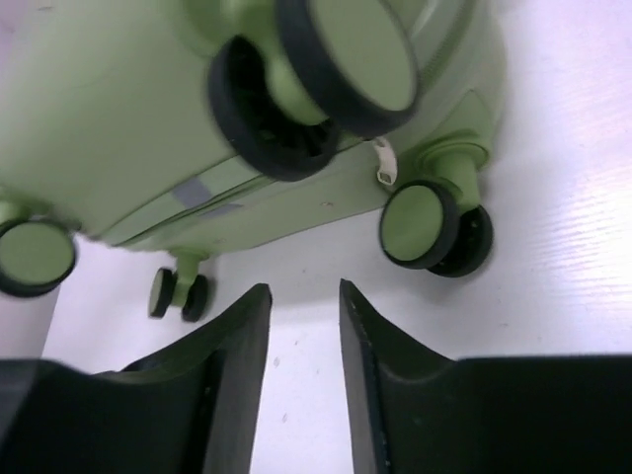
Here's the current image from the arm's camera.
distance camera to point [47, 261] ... 28 cm
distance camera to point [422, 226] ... 23 cm
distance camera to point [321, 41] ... 10 cm
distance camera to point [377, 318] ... 10 cm
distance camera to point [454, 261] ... 24 cm
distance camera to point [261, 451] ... 31 cm
